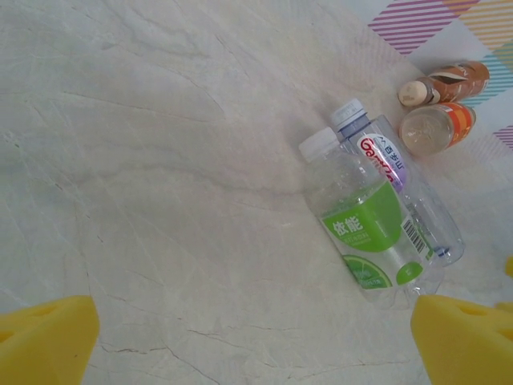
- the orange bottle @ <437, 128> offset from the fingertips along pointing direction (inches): 11.3
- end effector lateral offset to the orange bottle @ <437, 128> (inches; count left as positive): -8.4
